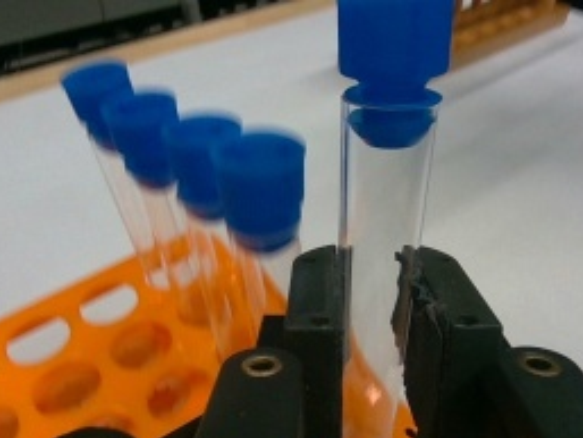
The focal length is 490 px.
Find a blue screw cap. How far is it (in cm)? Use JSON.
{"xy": [205, 130], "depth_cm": 10.0}
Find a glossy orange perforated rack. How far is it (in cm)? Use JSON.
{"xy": [96, 359], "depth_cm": 14.3}
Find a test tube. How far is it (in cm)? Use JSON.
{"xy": [96, 82], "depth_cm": 12.0}
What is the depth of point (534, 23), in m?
0.450
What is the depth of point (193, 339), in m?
0.148
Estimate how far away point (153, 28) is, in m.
2.102
